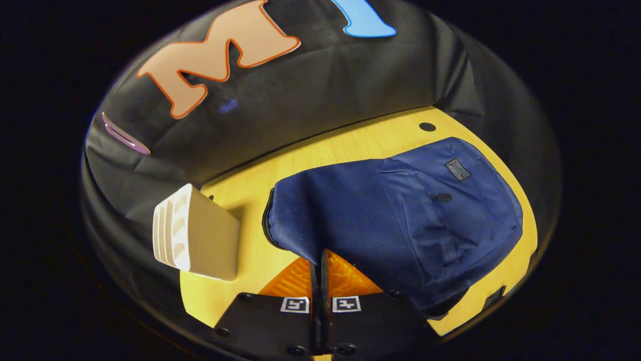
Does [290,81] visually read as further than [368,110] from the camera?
No

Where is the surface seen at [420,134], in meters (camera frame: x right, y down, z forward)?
(0.293, -0.168, 0.385)

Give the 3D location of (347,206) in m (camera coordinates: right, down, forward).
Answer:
(0.040, 0.038, 0.238)

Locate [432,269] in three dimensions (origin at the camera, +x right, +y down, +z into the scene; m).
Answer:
(0.137, 0.119, 0.134)

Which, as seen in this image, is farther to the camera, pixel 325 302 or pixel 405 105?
pixel 405 105

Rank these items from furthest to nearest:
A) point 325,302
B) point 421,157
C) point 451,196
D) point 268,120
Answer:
point 268,120, point 421,157, point 451,196, point 325,302

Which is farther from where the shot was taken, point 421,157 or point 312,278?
point 421,157

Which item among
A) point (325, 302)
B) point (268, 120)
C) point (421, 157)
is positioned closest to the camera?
point (325, 302)

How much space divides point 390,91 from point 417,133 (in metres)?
0.165

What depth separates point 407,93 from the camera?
37.7 centimetres

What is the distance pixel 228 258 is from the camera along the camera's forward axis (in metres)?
0.267

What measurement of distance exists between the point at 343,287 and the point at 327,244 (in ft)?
0.387

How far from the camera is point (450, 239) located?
0.480ft

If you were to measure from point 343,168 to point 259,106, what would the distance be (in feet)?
0.883

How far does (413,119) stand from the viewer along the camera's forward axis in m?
0.441

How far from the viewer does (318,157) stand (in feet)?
1.417

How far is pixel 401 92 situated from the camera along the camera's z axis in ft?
1.223

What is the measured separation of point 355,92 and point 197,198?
47.0cm

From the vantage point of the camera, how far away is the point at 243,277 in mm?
252

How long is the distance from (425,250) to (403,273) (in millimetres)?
43

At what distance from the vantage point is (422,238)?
6.62 inches

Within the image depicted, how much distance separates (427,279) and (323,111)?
456 mm

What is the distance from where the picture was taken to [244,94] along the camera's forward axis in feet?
0.938
